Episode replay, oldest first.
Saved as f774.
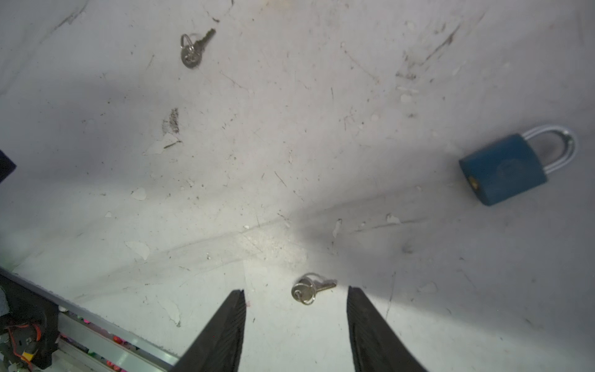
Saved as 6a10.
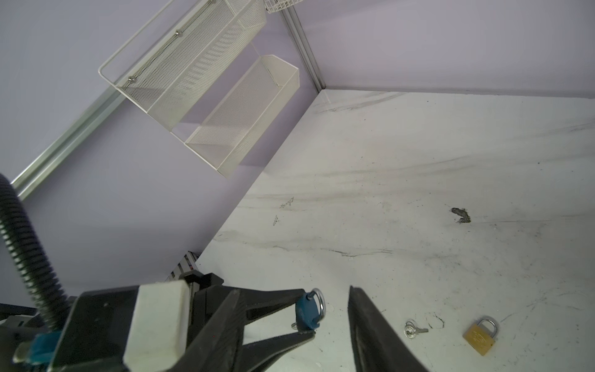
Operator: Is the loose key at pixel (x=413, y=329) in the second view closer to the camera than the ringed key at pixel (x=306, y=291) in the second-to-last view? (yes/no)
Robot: No
